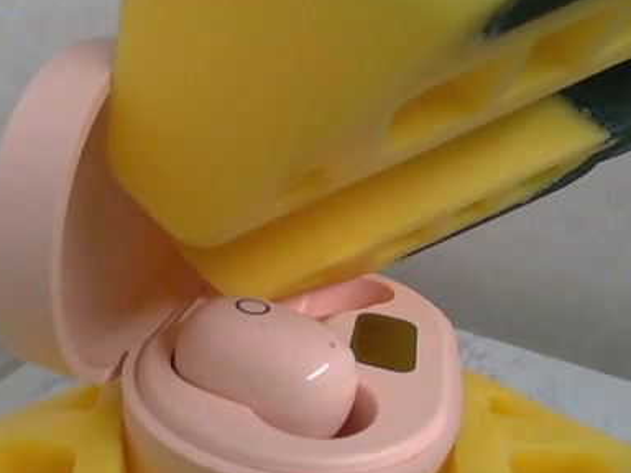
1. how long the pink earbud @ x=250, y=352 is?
20 mm
